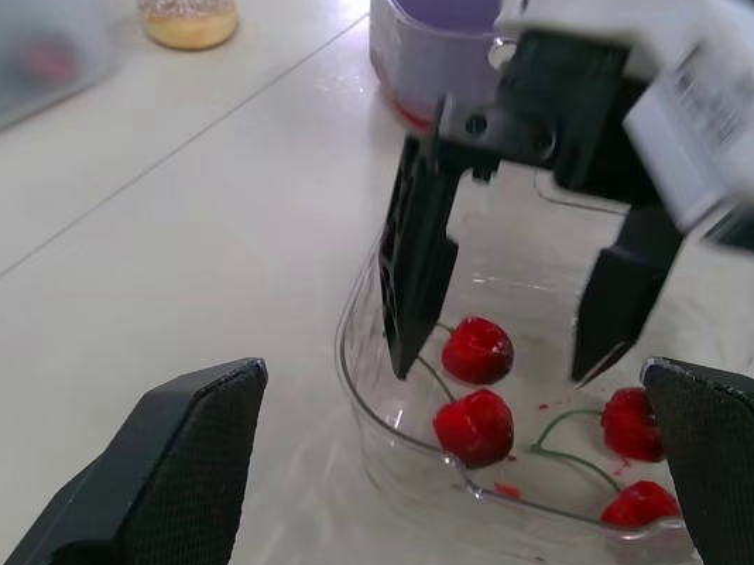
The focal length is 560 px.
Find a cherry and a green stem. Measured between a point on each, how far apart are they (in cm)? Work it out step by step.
Cherry: pixel (477, 355), depth ≈ 23.2 cm
Green stem: pixel (446, 391), depth ≈ 24.4 cm
Difference in the image plane ≈ 2.0 cm
Depth difference = 24.4 − 23.2 = 1.2 cm
Total distance = √(difference in the image plane² + depth difference²) = √(2.0² + 1.2²) = 2.3 cm
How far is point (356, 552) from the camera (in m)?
0.199
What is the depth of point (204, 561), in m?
0.070
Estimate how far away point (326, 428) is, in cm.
22.7
